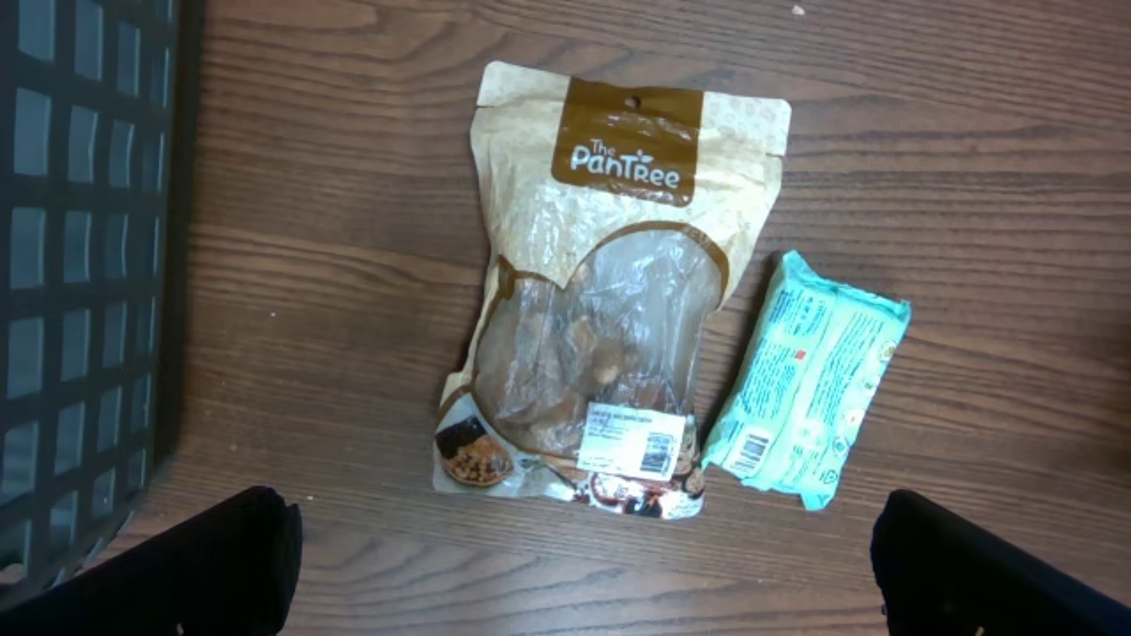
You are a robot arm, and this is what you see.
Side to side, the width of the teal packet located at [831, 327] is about 71 millimeters.
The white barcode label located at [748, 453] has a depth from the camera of 304 millimeters.
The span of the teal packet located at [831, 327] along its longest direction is 118 millimeters.
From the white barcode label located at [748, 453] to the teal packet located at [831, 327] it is 78 millimeters.
